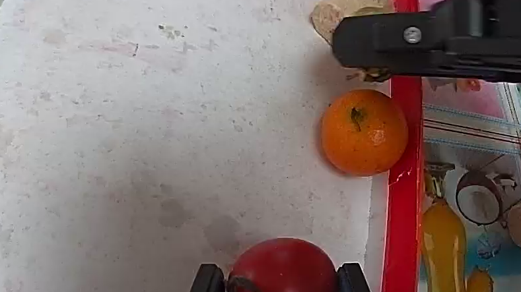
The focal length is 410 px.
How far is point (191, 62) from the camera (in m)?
0.168
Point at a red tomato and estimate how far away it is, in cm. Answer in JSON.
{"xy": [284, 289], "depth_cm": 10.5}
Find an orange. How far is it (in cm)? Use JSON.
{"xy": [365, 132], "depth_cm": 15.1}
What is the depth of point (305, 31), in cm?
19.5
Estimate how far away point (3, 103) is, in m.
0.136
